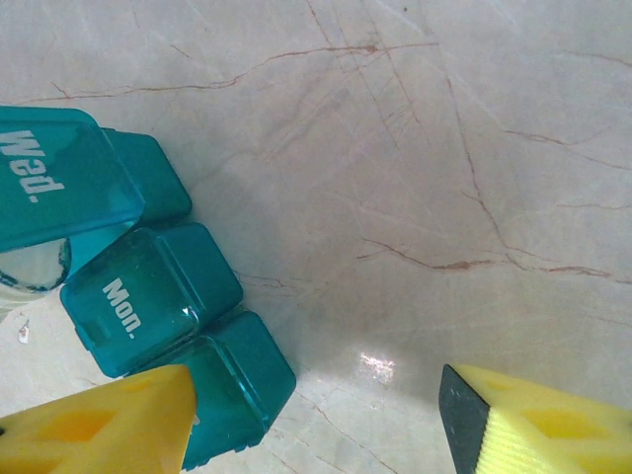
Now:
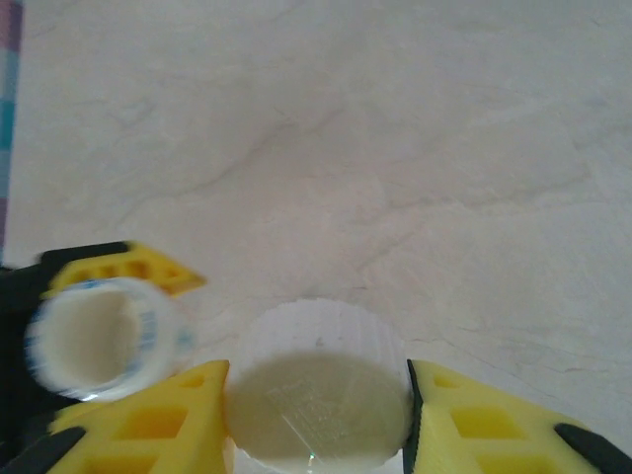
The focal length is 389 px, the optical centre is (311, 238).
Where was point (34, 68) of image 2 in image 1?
out of view
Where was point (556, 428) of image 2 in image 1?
on the gripper
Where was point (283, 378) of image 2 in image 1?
moved
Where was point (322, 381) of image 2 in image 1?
moved
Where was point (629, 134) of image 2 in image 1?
out of view
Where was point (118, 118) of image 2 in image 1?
out of view
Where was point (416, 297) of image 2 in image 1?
[616, 83]
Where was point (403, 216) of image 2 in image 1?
out of view
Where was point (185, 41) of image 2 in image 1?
out of view
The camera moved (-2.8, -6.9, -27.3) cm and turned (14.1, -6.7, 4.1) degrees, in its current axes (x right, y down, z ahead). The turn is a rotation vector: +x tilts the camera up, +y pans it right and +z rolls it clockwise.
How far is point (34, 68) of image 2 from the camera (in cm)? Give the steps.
Match in image 1: out of view, so can't triangulate
Depth ≈ 61.3 cm
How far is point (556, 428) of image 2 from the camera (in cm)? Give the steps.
Match in image 1: it moves with the camera, so can't triangulate
Depth ≈ 6.4 cm
